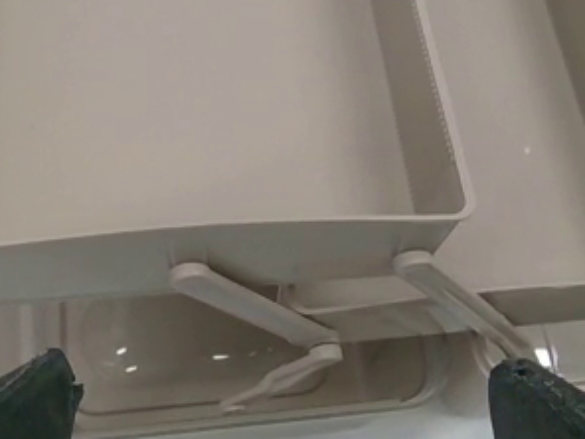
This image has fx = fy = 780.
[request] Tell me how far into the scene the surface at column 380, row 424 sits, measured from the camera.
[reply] Approximately 43 cm.
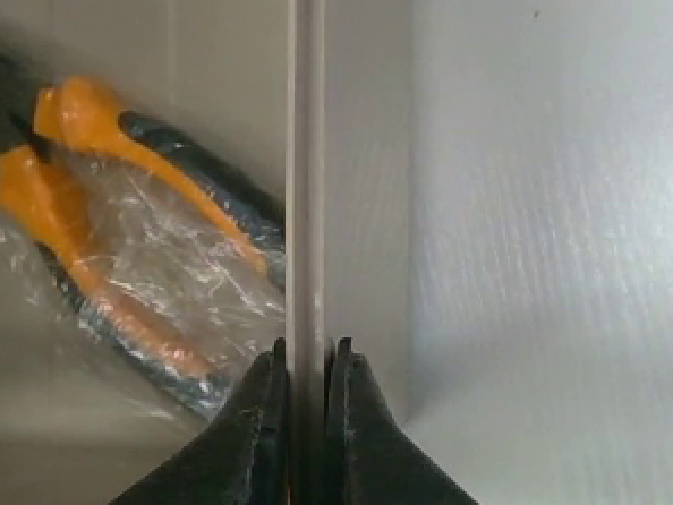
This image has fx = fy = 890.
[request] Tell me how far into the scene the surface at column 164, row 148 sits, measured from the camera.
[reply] Approximately 26 cm.
